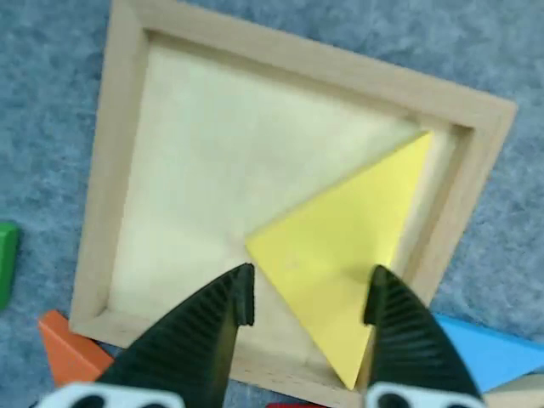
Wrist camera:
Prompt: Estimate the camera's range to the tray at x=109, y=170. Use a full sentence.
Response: The tray at x=109, y=170 appears at a camera distance of 12.8 centimeters.

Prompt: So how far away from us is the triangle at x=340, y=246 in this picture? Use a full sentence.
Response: Relative to the camera, the triangle at x=340, y=246 sits at a depth of 13.1 centimeters.

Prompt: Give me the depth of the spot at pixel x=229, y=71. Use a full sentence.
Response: The camera's distance to the spot at pixel x=229, y=71 comes out to 12.1 centimeters.

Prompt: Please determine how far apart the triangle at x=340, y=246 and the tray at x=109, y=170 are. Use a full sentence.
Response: Going straight from the triangle at x=340, y=246 to the tray at x=109, y=170 covers 8.2 centimeters.

